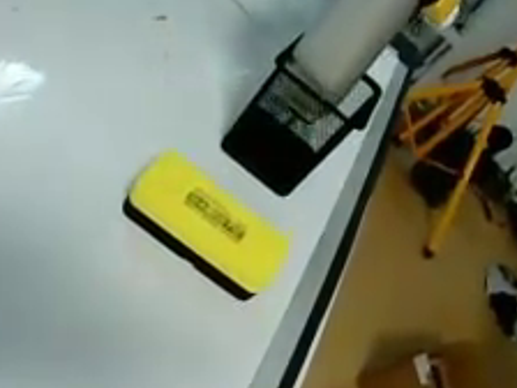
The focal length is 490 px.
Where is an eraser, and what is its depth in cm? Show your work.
Location: (206, 225)
Edge pixels: (138, 172), (275, 278)
Apparent span = sqrt((275 - 138)^2 + (278 - 172)^2) = 173 px
Real span: about 11.4 cm
Depth = focal length * real span / apparent span = 490 * 11.4 / 173 = 32.3 cm
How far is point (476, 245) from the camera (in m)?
2.061
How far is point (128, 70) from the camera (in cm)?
37.8
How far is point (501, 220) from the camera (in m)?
2.336
